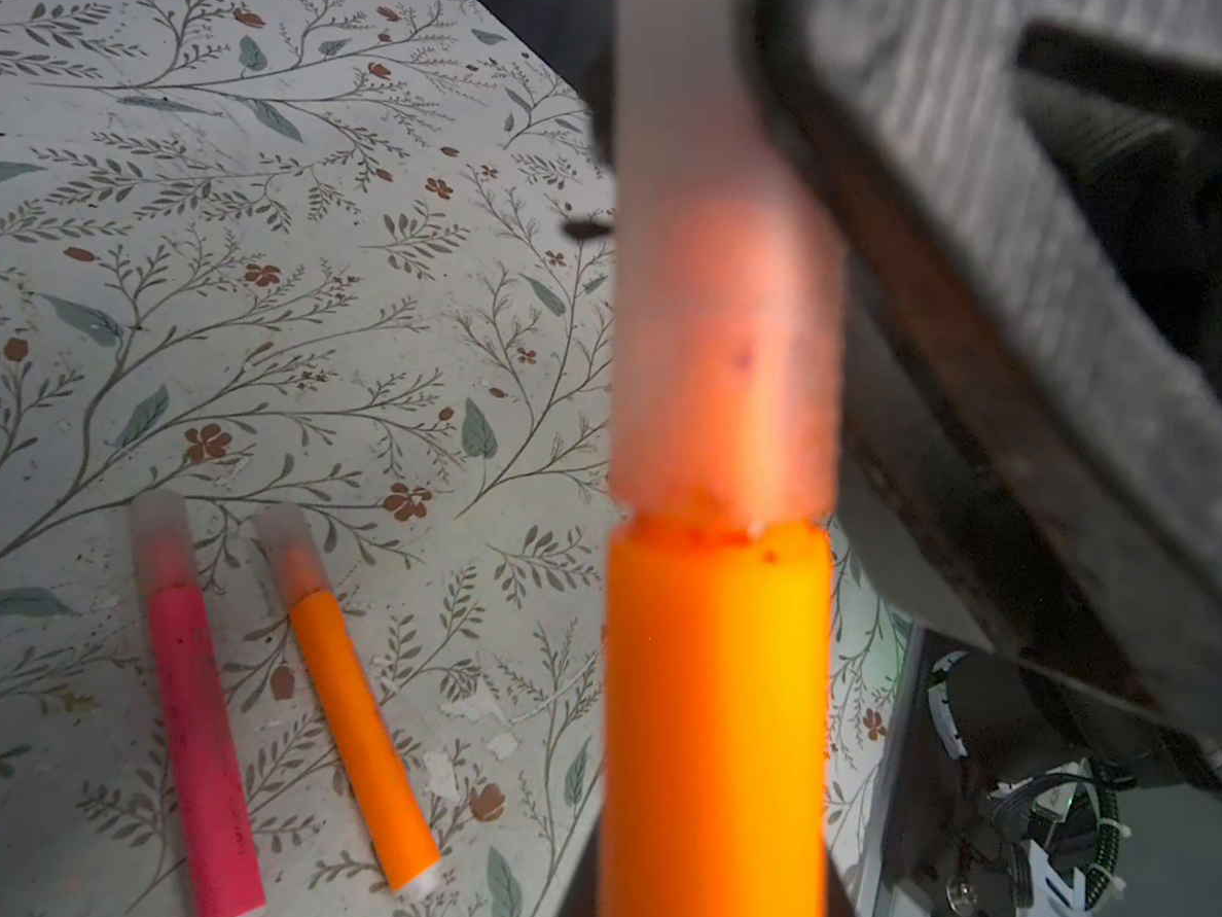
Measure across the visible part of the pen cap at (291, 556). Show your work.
Physical span ≈ 3.4 cm
Endpoints: (273, 507), (306, 595)
Span in the image = √((306 - 273)² + (595 - 507)²) = 94 px
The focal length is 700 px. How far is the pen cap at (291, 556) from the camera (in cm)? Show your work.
Depth = focal length · physical span / span in the image = 700 · 3.4 / 94 = 25.3 cm
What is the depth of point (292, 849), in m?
0.211
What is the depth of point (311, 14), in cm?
45.7
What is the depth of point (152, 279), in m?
0.294
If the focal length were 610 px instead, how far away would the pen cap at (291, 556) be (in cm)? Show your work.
Depth = focal length · physical span / span in the image = 610 · 3.4 / 94 = 22.1 cm
